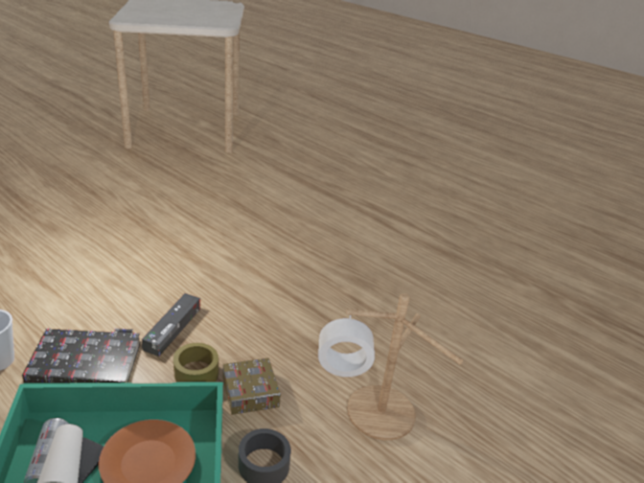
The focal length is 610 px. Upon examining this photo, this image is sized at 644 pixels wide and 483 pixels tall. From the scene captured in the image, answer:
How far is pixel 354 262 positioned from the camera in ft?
5.80

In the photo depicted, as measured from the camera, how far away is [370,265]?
175.9 cm

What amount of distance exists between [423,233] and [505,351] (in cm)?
53.0

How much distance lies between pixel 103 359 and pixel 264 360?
0.35m

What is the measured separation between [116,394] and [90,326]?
293mm

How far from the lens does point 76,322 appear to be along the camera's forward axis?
1.45m

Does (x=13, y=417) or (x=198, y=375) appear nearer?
(x=13, y=417)

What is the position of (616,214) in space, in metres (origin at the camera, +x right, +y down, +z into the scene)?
(0.991, -0.092, 2.144)

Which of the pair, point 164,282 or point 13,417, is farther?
point 164,282

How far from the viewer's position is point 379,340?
4.912 feet

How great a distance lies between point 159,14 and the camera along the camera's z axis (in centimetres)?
214.5

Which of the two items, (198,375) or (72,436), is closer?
(72,436)

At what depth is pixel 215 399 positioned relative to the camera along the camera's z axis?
4.087ft

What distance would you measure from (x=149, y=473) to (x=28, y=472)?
209 millimetres

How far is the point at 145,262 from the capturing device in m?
1.68

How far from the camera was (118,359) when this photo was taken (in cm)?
132.5

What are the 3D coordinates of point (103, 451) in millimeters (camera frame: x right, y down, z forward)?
(-411, 396, 1129)
